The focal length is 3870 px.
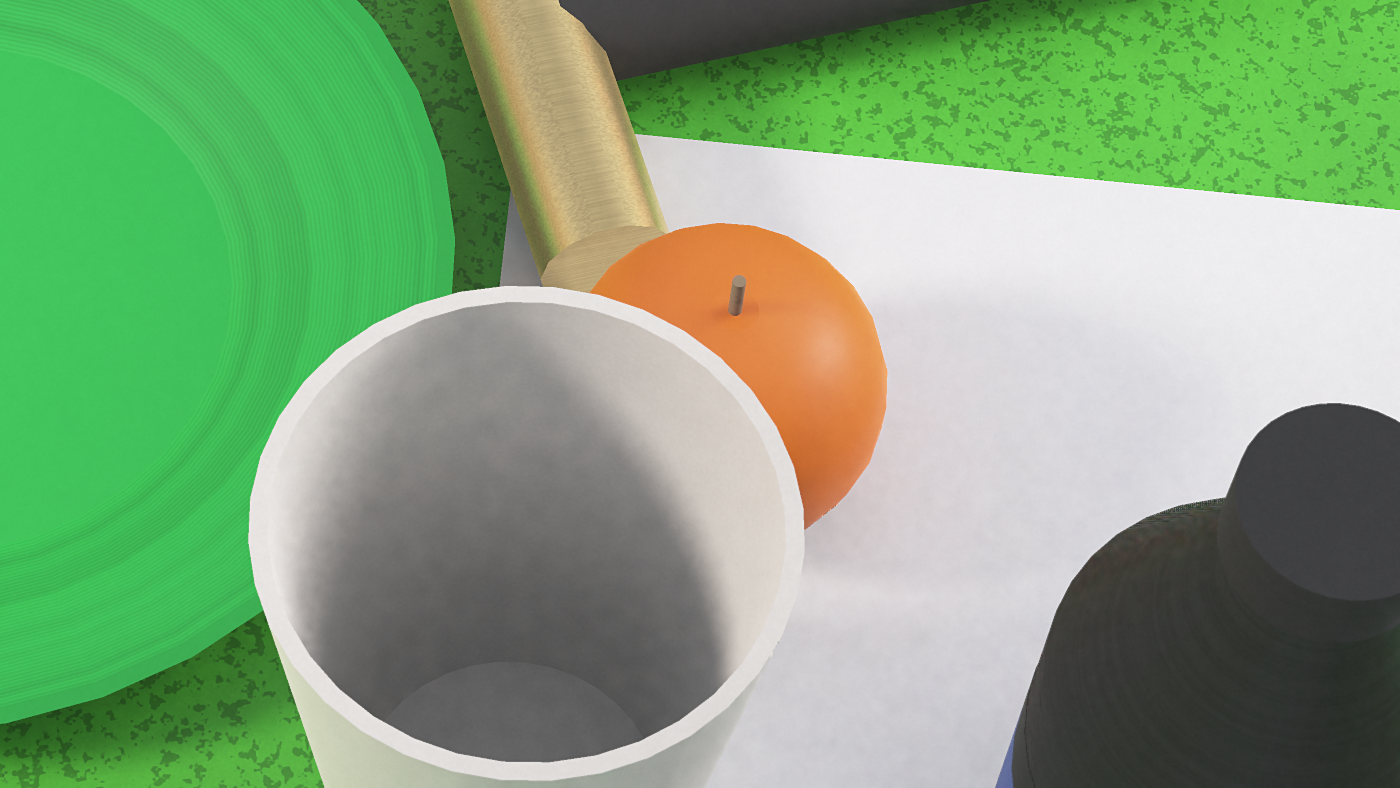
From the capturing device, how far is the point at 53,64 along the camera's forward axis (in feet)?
2.539

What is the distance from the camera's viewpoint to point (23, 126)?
2.514ft

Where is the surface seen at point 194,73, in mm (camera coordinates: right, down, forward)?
(-100, -64, 770)

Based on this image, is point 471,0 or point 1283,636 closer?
point 1283,636

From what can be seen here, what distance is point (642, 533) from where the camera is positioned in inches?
26.28

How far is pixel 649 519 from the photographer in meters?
0.663

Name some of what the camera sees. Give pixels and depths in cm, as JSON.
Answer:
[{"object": "cup", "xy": [524, 547], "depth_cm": 68.3}]

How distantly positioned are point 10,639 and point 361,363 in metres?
0.118

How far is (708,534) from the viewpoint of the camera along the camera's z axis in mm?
649

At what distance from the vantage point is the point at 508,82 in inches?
29.68

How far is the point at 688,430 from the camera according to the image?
0.637 m

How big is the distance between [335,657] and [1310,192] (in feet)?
0.776

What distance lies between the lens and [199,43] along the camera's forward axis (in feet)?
2.529

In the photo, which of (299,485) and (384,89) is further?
(384,89)

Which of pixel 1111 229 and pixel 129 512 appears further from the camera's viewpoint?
pixel 1111 229

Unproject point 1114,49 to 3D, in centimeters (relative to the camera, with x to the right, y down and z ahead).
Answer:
(8.6, -7.1, 79.9)

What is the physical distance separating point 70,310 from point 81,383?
0.016 m

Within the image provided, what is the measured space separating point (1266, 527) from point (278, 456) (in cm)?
16.9
